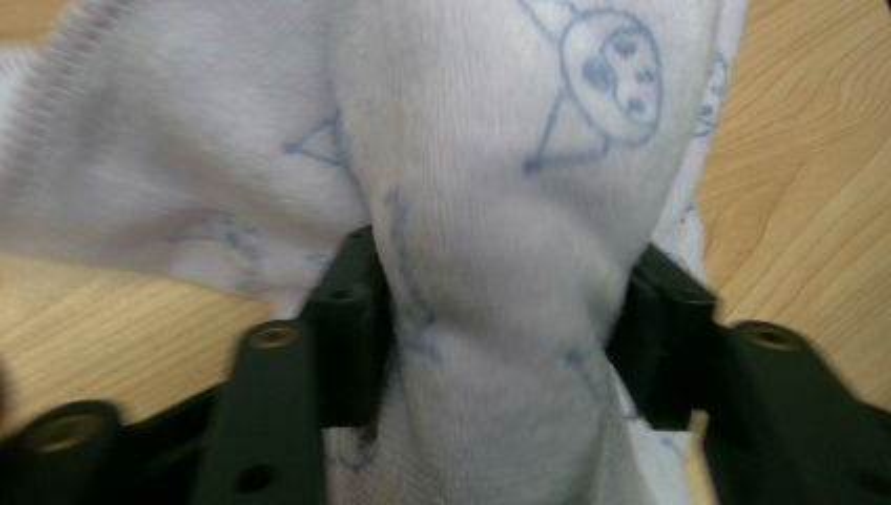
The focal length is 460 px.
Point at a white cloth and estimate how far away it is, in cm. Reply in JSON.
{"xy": [234, 127], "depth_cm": 11.2}
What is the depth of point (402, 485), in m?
0.09
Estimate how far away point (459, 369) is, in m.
0.08
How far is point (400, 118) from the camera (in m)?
0.08
